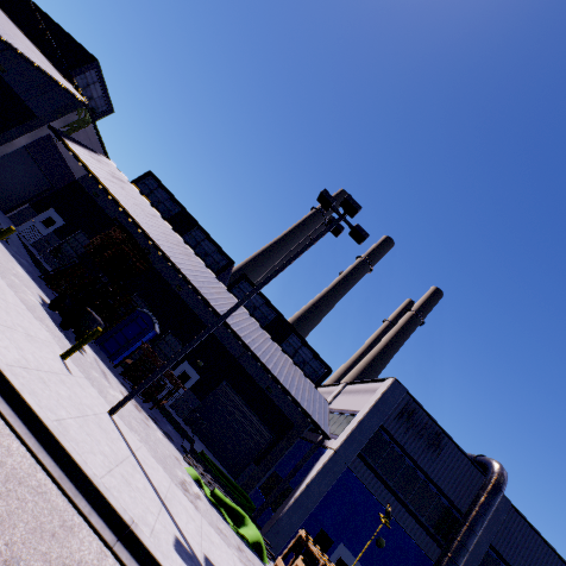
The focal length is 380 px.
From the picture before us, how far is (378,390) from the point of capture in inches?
838

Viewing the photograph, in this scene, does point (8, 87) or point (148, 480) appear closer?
point (148, 480)

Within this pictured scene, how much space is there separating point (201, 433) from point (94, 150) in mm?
20715

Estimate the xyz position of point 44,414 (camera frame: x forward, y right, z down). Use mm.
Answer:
(6886, -4012, 2206)

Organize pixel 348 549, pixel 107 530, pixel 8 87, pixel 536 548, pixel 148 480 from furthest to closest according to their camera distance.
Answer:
pixel 8 87
pixel 536 548
pixel 348 549
pixel 148 480
pixel 107 530

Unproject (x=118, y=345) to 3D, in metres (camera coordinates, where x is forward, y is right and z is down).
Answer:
(20.62, -8.47, 3.18)

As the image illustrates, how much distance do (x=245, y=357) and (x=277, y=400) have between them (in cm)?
367

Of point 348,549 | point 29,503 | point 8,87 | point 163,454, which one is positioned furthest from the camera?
point 8,87

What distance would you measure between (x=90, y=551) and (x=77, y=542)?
0.26 m

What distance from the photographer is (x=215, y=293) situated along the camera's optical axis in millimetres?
24523

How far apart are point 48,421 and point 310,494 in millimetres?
15008

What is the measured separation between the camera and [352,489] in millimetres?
19141

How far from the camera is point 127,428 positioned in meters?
11.6

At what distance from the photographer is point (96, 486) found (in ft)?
21.5

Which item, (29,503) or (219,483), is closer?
(29,503)

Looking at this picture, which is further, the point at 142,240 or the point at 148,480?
the point at 142,240

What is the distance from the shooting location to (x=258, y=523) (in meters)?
20.1

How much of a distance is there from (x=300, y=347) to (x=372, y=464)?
12687 mm

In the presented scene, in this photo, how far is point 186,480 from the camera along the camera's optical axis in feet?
46.4

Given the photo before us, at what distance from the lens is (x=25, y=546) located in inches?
179

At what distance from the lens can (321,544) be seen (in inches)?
711

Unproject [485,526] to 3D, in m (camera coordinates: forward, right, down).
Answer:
(19.60, 10.49, 12.46)

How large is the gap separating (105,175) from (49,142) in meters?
3.79
